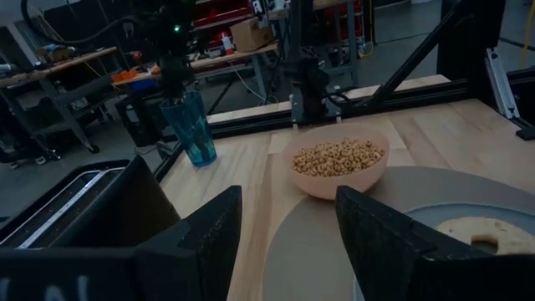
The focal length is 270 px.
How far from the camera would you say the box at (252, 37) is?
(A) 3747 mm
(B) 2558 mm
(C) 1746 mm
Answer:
(B) 2558 mm
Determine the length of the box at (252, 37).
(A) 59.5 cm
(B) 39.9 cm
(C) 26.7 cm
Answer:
(B) 39.9 cm
